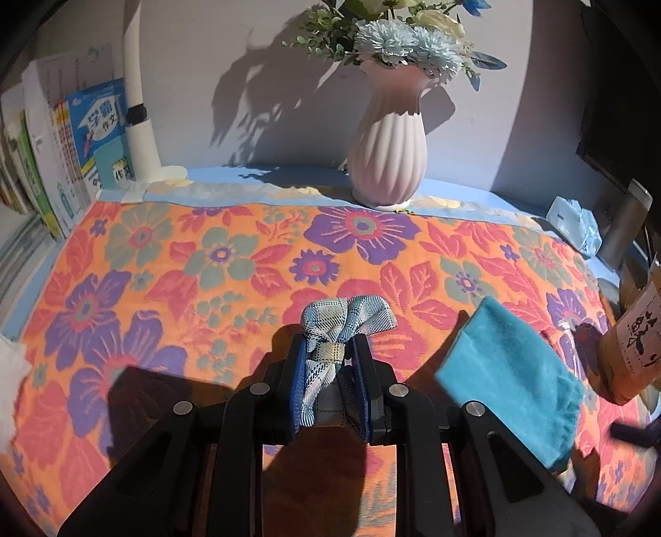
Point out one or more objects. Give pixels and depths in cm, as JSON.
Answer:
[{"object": "ribbed pink ceramic vase", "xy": [388, 157], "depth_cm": 23.4}]

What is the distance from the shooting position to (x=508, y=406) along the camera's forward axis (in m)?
0.12

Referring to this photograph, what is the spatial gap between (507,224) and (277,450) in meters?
0.36

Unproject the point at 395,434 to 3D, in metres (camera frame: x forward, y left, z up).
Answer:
(0.066, -0.021, -0.050)

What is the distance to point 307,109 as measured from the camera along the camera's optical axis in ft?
1.06

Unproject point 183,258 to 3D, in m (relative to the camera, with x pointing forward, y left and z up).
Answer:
(0.204, 0.131, 0.015)

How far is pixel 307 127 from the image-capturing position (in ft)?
1.12

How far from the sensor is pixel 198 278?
18.9 cm

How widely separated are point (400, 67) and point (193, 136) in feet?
1.13

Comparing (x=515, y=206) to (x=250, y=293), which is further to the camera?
(x=515, y=206)

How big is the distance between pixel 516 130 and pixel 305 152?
38.3 centimetres

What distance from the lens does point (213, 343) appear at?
0.495 ft

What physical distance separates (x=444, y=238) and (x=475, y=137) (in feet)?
0.79

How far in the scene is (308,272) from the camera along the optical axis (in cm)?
20.3

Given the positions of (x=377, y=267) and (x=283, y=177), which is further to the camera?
(x=283, y=177)

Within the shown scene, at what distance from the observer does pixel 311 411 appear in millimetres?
97

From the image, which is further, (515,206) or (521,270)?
(515,206)

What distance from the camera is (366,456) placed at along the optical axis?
109 millimetres
